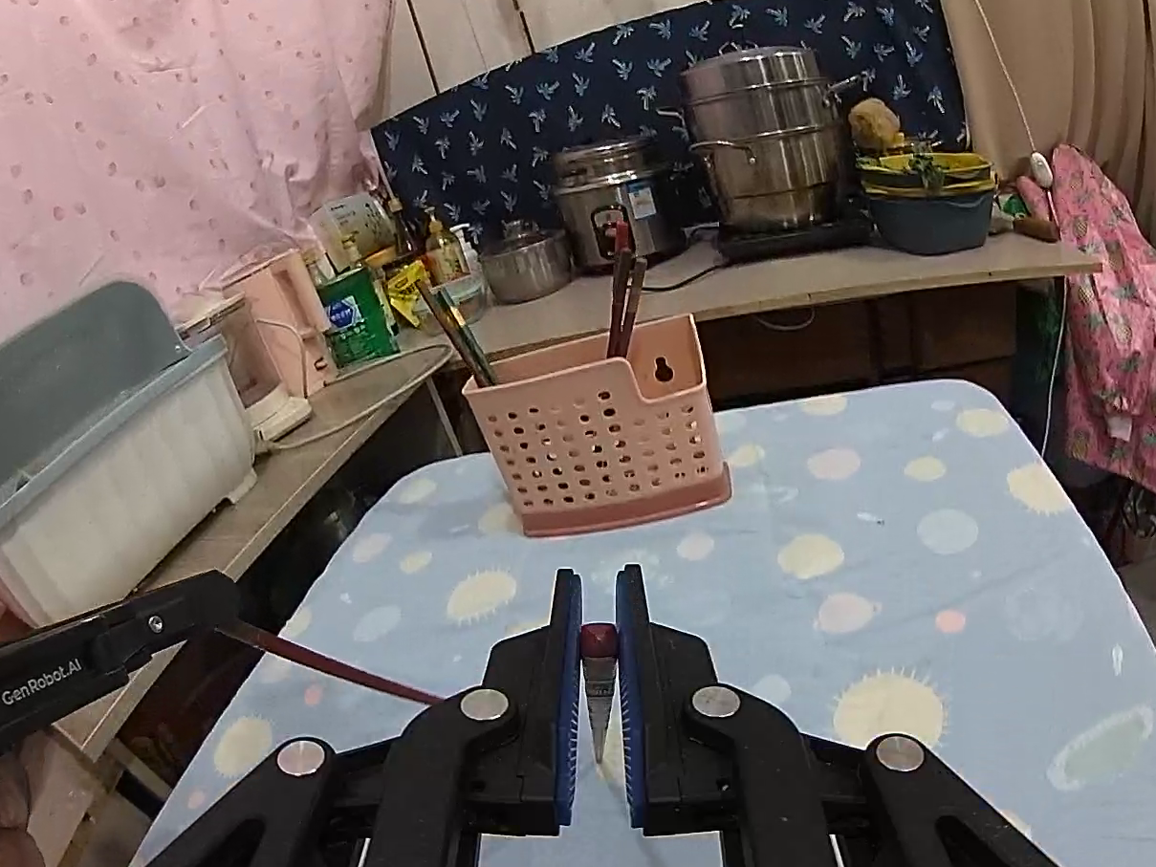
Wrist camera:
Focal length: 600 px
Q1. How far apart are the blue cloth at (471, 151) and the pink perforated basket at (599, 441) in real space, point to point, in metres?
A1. 1.181

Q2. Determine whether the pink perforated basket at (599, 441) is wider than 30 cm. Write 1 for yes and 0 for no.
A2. 0

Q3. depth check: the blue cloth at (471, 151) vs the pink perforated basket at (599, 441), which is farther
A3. blue cloth

